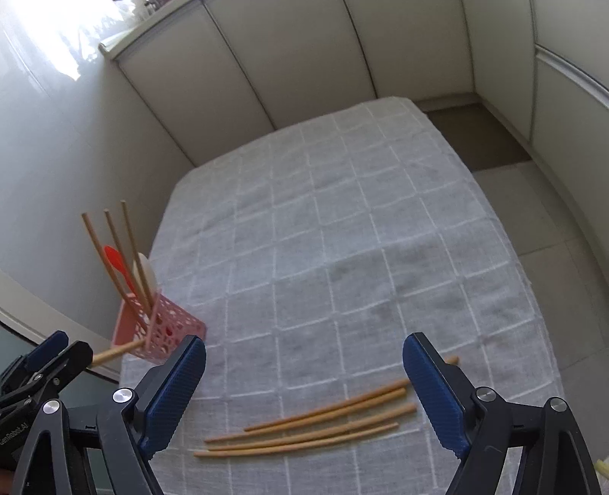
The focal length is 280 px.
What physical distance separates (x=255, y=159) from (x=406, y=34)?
660mm

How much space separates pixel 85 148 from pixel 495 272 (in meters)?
0.924

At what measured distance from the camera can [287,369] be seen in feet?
0.930

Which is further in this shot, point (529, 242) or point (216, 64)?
point (216, 64)

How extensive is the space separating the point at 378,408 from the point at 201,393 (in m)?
0.209

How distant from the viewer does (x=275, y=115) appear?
2.975ft

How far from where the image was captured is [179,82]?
76.2 centimetres

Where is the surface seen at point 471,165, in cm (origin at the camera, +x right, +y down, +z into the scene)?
(49.7, -27.8, 71.8)

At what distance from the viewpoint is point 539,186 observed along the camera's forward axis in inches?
23.04

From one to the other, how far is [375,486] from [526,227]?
0.672m

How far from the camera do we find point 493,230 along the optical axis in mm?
272

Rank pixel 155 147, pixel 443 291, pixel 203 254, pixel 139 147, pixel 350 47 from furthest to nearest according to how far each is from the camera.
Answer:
pixel 155 147 > pixel 139 147 > pixel 350 47 > pixel 203 254 > pixel 443 291

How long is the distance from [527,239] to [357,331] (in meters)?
0.564

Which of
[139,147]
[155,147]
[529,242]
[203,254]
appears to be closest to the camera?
[203,254]

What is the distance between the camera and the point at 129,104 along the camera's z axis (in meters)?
0.726

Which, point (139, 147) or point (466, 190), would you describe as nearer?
point (466, 190)

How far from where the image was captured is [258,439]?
24.9cm

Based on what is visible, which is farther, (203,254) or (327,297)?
(203,254)

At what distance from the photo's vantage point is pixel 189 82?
769 millimetres

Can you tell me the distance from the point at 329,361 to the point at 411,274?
4.90 inches

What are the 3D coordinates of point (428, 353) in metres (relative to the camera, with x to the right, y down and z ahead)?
(0.037, 0.029, 0.077)

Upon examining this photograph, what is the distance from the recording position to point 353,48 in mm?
700

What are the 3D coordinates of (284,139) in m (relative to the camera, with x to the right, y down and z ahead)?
(-0.044, -0.236, 0.531)
